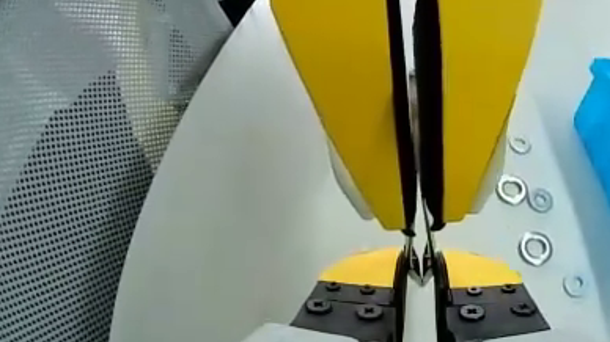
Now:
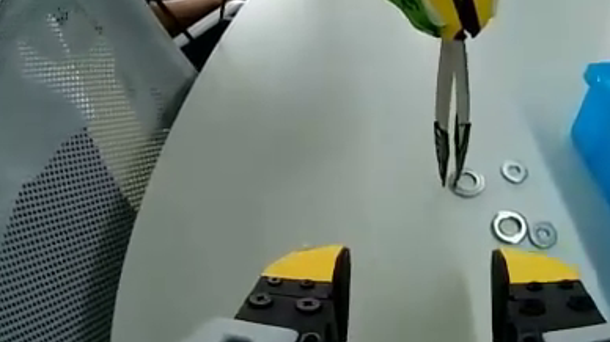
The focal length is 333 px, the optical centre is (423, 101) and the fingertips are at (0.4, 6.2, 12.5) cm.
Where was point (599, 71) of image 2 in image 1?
[604, 65]
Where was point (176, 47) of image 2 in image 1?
[215, 1]
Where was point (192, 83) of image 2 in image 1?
[224, 43]
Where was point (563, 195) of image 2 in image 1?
[561, 169]
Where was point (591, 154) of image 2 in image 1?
[589, 137]
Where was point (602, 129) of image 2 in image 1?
[602, 117]
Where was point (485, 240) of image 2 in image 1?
[491, 198]
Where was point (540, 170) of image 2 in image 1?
[542, 145]
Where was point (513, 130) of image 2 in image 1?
[522, 110]
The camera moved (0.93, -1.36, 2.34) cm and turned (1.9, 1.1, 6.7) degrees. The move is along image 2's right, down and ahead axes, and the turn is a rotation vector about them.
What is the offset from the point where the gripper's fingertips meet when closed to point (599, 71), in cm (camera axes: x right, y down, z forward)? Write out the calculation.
In image 1: (604, 65)
Lens distortion: too large to triangulate
Estimated depth ≈ 17.9 cm
Right of the camera ≈ 10.6 cm
Down from the camera ≈ -1.8 cm
Offset = (right, down, depth) − fingertips = (10.6, -1.8, 17.9) − (0.4, 6.2, 12.5) = (10.2, -8.0, 5.4) cm
Is that point where the fingertips would close? no
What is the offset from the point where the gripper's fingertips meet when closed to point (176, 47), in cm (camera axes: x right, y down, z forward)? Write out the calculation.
In image 1: (215, 1)
Lens distortion: too large to triangulate
Estimated depth ≈ 22.9 cm
Right of the camera ≈ -21.4 cm
Down from the camera ≈ -4.7 cm
Offset = (right, down, depth) − fingertips = (-21.4, -4.7, 22.9) − (0.4, 6.2, 12.5) = (-21.8, -10.9, 10.4) cm
Is that point where the fingertips would close? no
